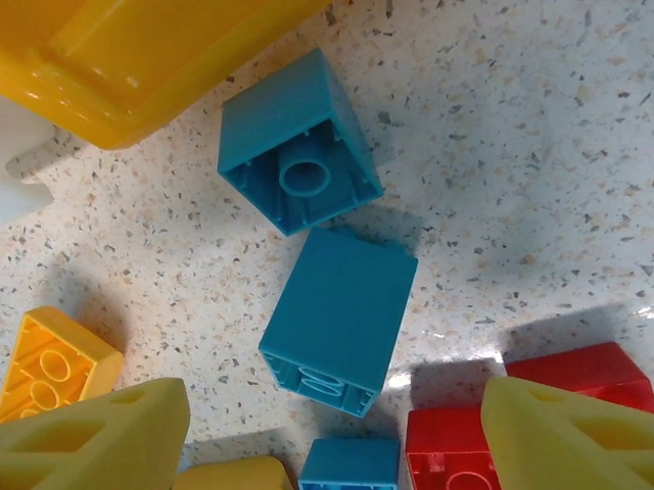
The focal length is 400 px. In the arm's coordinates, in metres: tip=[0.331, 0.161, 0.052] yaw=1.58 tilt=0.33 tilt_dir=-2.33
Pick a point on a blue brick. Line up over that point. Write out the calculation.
Blue brick: at (337, 320)
Spot straight below the gripper: (336, 391)
Error right in the picture ≈ -0.002 m
Error up in the picture ≈ 0.014 m
Picture right, in the arm's axes = (cos(yaw), sin(yaw)) = (cos(1.58), sin(1.58)) = (-0.009, 1.000)
Picture up, in the arm's axes = (-sin(yaw), cos(yaw)) = (-1.000, -0.009)
Move = error right * picture right + error up * picture up = -0.002 * (-0.009, 1.000) + 0.014 * (-1.000, -0.009) = (-0.014, -0.002) m
Target = tip + move = (0.331, 0.161) + (-0.014, -0.002) = (0.317, 0.159) m
Length of the move = sqrt((-0.014)^2 + (-0.002)^2) = 0.014 m
Lined up before the move (within 0.02 m)? 0.014 < 0.02, so yes
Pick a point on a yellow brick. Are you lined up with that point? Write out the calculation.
Yellow brick: at (46, 373)
Spot straight below the gripper: (336, 391)
Error right in the picture ≈ -0.113 m
Error up in the picture ≈ -0.020 m, after correcting for the viewing angle (in raw pixels, the point is above the landing spot)
Picture right, in the arm's axes = (cos(yaw), sin(yaw)) = (cos(1.58), sin(1.58)) = (-0.009, 1.000)
Picture up, in the arm's axes = (-sin(yaw), cos(yaw)) = (-1.000, -0.009)
Move = error right * picture right + error up * picture up = -0.113 * (-0.009, 1.000) + (-0.020) * (-1.000, -0.009) = (0.021, -0.113) m
Target = tip + move = (0.331, 0.161) + (0.021, -0.113) = (0.352, 0.048) m
Length of the move = sqrt(0.021^2 + (-0.113)^2) = 0.115 m
Lined up (within 0.02 m)? 0.115 >= 0.02, so no
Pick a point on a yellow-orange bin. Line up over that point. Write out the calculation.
Yellow-orange bin: at (134, 61)
Spot straight below the gripper: (336, 391)
Error right in the picture ≈ -0.042 m
Error up in the picture ≈ 0.075 m
Picture right, in the arm's axes = (cos(yaw), sin(yaw)) = (cos(1.58), sin(1.58)) = (-0.009, 1.000)
Picture up, in the arm's axes = (-sin(yaw), cos(yaw)) = (-1.000, -0.009)
Move = error right * picture right + error up * picture up = -0.042 * (-0.009, 1.000) + 0.075 * (-1.000, -0.009) = (-0.075, -0.043) m
Target = tip + move = (0.331, 0.161) + (-0.075, -0.043) = (0.256, 0.118) m
Length of the move = sqrt((-0.075)^2 + (-0.043)^2) = 0.086 m
Lined up before the move (within 0.02 m)? 0.086 >= 0.02, so no
